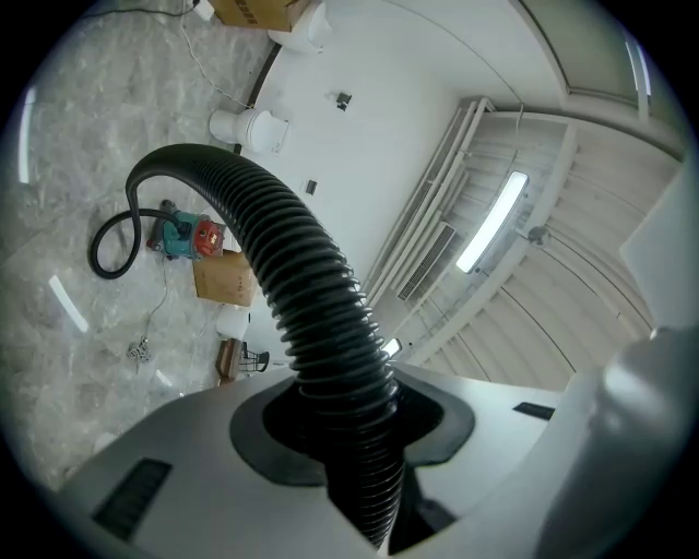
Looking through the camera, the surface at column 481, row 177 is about 62.2 in away.
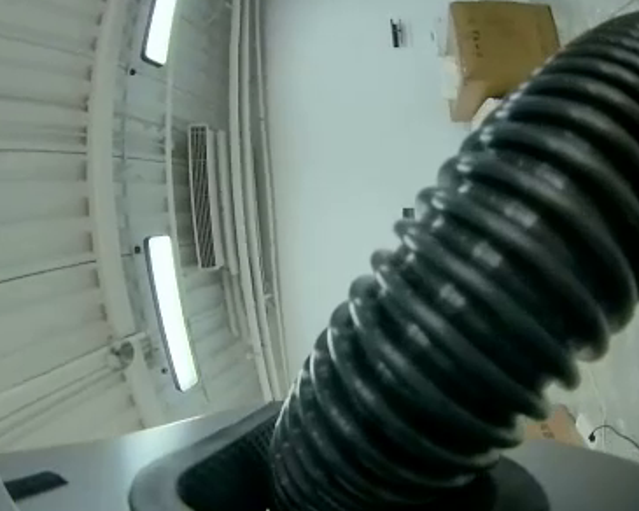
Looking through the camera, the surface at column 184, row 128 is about 85.4 in away.
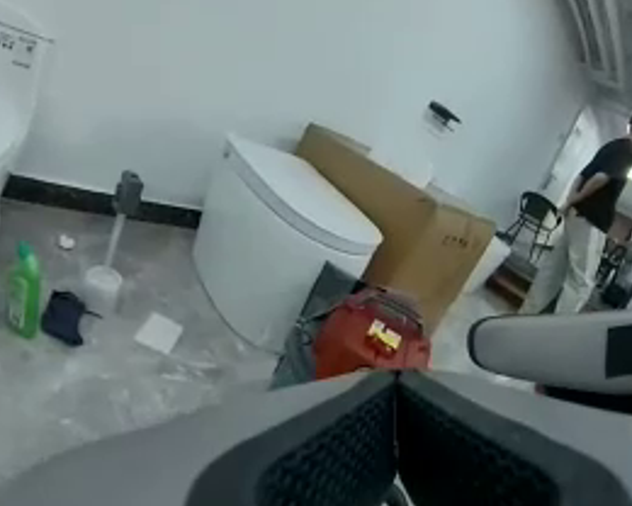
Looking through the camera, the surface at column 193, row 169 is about 59.5 in away.
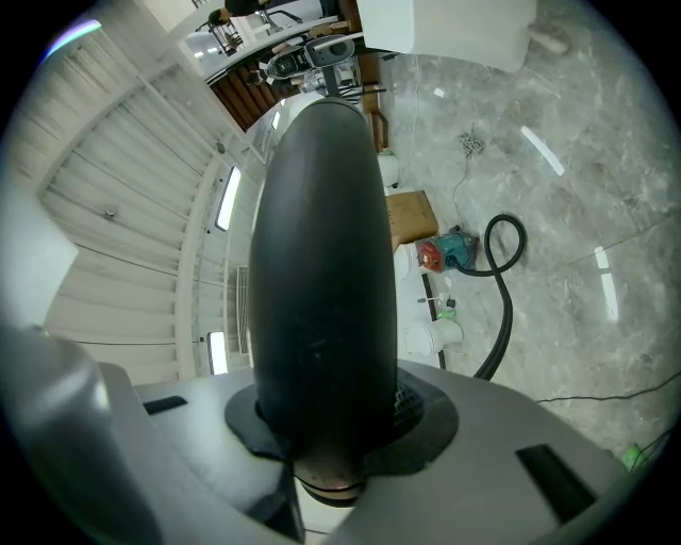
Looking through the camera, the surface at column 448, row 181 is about 47.4 in away.
